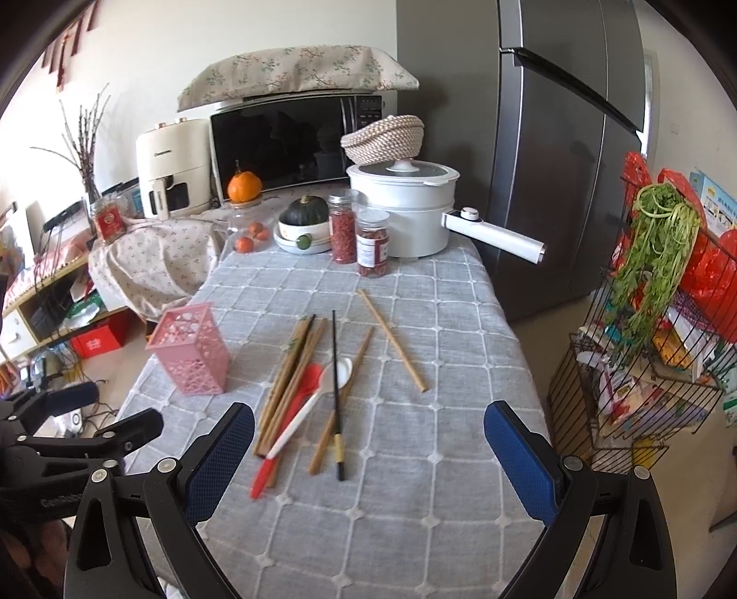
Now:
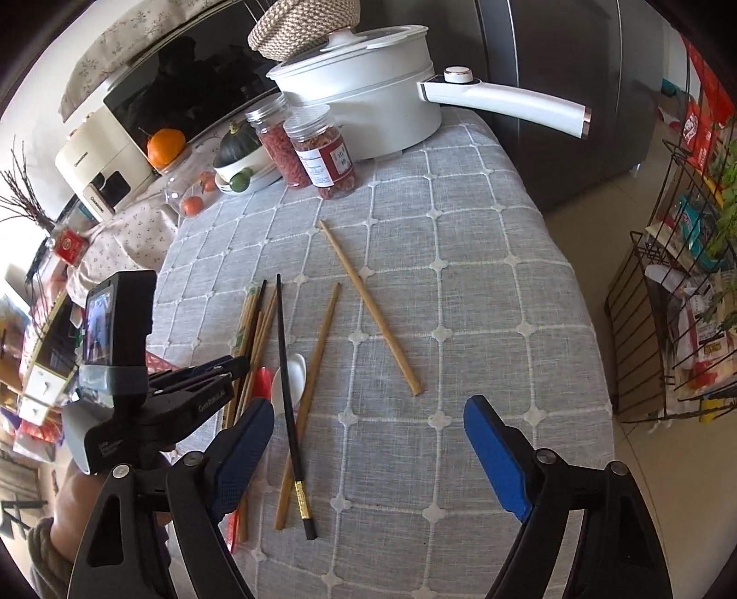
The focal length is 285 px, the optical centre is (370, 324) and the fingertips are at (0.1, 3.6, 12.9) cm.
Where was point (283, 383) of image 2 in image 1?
[334, 373]
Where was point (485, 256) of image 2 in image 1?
[465, 328]
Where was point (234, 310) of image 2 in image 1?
[285, 327]
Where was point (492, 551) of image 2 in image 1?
[476, 487]
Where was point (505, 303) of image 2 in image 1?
[476, 352]
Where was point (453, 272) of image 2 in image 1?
[446, 333]
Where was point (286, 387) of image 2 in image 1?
[336, 375]
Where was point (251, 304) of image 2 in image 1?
[304, 326]
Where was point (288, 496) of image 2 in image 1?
[324, 448]
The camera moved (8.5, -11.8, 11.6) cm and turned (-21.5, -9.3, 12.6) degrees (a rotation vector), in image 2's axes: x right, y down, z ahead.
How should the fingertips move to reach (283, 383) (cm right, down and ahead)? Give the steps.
In image 1: (334, 373)
Lens distortion: small
Without the rotation = (334, 373) rotated by (21.5, 9.3, -12.6) degrees = (380, 267)
Parallax in y = 267 - 383 = -116 px
Pixels from centre = 267 - 324 = -57 px
Depth = (focal length * move down - pixels from centre * move ahead) / parallax = (285 * (-11.8) - (-57) * 11.6) / (-116) = (-3363 - (-661.2)) / (-116) = -2701.8 / (-116) = 23.3 cm
Right of the camera: about -7.5 cm
Down from the camera: about 5.1 cm
From the fingertips = (right, down, depth) - fingertips = (-7.5, 5.1, 23.3) - (0.1, 3.6, 12.9) = (-7.6, 1.5, 10.4) cm
Between the fingers? no
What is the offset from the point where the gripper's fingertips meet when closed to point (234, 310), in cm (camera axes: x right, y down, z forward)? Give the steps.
In image 1: (285, 327)
Lens distortion: too large to triangulate
Depth: about 30.7 cm
Right of the camera: about -16.0 cm
Down from the camera: about -1.6 cm
From the fingertips = (right, down, depth) - fingertips = (-16.0, -1.6, 30.7) - (0.1, 3.6, 12.9) = (-16.1, -5.2, 17.8) cm
Between the fingers? no
